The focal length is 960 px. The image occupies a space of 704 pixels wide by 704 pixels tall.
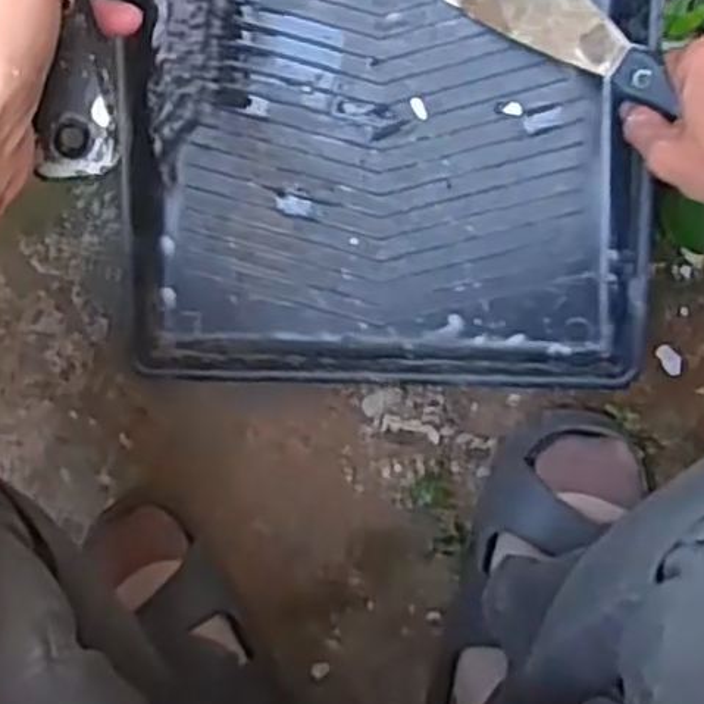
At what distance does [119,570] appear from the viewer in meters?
0.61

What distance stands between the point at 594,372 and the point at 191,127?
10.19 inches

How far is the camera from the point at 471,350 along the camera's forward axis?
0.55 m

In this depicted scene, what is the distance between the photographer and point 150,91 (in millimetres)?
520

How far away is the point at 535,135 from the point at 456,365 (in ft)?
0.44

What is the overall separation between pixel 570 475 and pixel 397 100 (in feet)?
0.82

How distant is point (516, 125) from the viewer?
522 millimetres

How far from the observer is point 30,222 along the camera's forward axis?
573mm

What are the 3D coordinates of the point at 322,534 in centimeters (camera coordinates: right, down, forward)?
(-2.0, 11.3, 65.0)

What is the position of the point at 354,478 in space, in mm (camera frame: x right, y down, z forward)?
(1, 77, 644)

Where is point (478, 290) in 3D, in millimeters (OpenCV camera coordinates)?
(71, -37, 545)

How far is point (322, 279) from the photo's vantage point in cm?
54.7

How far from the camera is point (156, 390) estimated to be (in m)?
0.62

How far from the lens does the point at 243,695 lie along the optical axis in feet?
1.91

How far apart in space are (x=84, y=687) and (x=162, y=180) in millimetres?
275

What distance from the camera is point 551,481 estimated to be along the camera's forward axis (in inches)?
23.81
